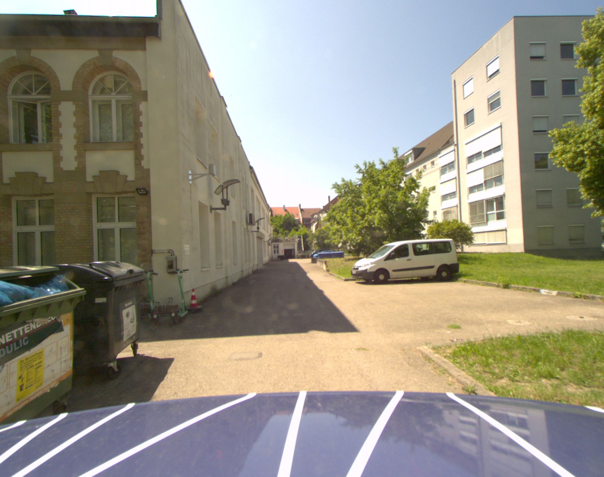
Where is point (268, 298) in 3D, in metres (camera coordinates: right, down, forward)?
(-1.18, 2.15, 10.21)

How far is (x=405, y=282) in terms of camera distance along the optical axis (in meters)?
13.8

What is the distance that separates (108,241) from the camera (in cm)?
839

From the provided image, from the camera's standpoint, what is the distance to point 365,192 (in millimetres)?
23760

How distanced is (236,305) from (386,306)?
4.55m

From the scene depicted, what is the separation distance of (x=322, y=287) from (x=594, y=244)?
2569cm

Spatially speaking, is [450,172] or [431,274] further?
[450,172]

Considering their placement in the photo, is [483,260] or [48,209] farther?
[483,260]

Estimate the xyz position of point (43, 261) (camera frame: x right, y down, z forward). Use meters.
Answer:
(-7.41, 0.68, 8.25)

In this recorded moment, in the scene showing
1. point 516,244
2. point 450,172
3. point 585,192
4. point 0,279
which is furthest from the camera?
point 450,172

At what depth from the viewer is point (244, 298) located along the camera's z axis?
10470 millimetres

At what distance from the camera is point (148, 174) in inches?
303

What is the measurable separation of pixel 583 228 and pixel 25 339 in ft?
110

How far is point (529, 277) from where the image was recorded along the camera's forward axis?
12.5 meters

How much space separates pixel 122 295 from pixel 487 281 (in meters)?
12.1

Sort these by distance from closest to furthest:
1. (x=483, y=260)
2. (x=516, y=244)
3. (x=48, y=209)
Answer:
(x=48, y=209) < (x=483, y=260) < (x=516, y=244)

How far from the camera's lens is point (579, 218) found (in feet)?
77.6

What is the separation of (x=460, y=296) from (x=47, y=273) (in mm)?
12506

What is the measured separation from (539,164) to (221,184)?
31332mm

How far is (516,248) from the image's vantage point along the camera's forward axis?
24165 mm

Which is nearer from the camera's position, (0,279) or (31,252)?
(0,279)

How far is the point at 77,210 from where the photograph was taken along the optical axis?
7.66m

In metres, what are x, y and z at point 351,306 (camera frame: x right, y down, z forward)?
(1.44, 1.96, 8.18)
